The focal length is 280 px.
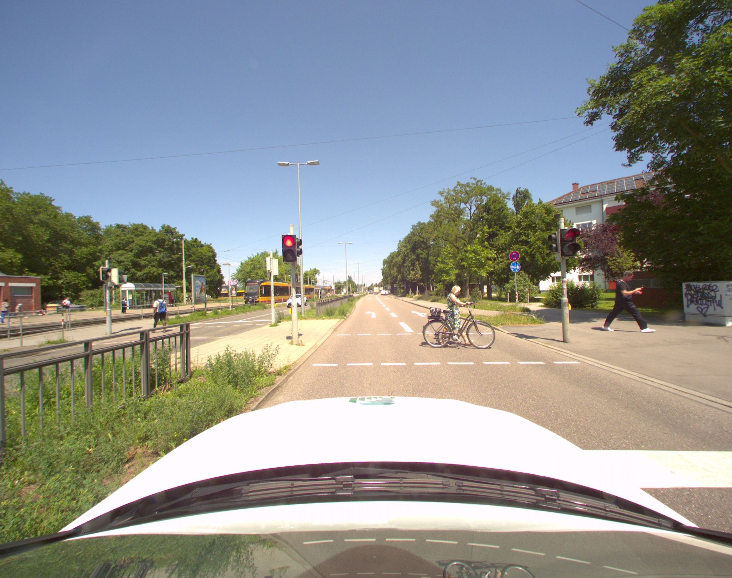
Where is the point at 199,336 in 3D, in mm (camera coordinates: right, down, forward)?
(-6628, 1854, 11321)

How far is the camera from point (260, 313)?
24.5 metres

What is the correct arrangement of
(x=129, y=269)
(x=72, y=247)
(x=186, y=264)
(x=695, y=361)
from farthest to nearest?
1. (x=72, y=247)
2. (x=186, y=264)
3. (x=129, y=269)
4. (x=695, y=361)

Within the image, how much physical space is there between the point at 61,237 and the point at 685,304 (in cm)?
8955

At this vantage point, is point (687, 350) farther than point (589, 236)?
No

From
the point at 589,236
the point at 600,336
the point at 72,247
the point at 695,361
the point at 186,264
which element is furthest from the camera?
the point at 72,247

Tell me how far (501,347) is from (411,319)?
764cm

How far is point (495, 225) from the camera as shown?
123ft

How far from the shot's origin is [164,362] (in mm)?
4036

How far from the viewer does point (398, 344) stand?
783cm

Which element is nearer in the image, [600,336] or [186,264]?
[600,336]

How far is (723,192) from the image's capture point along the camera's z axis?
9731 mm

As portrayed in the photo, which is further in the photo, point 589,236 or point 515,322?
point 589,236

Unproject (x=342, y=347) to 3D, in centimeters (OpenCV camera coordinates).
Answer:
(-63, 156, 767)

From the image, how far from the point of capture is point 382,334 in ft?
31.7

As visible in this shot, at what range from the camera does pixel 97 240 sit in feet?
218

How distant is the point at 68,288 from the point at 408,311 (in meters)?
76.9

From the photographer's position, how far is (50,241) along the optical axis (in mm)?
57726

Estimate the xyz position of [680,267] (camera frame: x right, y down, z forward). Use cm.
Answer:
(1241, -83, 1108)

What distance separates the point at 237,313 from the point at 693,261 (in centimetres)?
2634

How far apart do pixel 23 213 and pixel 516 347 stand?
6992 centimetres

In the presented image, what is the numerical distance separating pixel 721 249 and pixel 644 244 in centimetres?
330

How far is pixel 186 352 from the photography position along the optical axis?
14.9 feet
